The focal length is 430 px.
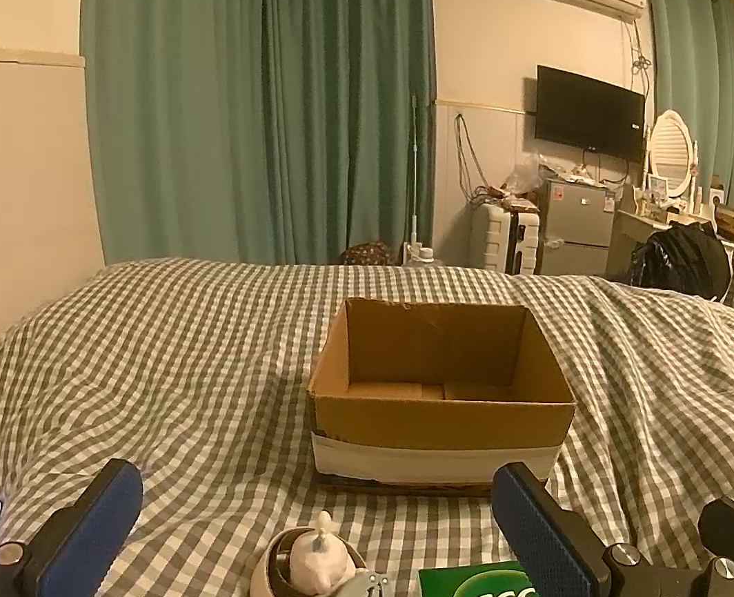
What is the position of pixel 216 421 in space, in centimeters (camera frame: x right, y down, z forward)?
(-16.2, 13.1, 42.4)

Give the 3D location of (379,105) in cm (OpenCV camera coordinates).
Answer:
(9.8, -111.8, 229.5)

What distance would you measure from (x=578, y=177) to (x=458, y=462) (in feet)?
6.832

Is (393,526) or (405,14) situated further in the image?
(405,14)

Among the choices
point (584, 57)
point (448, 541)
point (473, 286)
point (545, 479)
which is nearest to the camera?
point (448, 541)

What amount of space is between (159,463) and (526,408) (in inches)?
12.49

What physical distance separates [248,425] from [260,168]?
200.8 cm

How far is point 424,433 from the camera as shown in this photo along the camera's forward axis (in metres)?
0.319

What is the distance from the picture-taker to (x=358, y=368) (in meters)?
0.509

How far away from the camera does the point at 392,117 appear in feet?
7.496

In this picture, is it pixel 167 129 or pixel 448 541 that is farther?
pixel 167 129

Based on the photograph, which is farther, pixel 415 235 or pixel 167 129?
pixel 415 235

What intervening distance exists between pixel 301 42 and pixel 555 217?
65.68 inches

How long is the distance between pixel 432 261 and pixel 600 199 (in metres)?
0.990

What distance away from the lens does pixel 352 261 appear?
2.419 meters

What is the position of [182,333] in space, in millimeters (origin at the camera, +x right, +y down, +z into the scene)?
(-270, 48, 582)

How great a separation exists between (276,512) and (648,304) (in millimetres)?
688

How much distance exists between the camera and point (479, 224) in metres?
2.143

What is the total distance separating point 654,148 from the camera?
205.0 centimetres

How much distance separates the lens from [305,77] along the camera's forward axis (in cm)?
218.7

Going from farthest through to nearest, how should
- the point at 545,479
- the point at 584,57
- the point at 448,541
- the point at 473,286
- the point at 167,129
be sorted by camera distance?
the point at 584,57, the point at 167,129, the point at 473,286, the point at 545,479, the point at 448,541

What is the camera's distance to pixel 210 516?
275 mm

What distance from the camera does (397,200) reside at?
244.1 centimetres
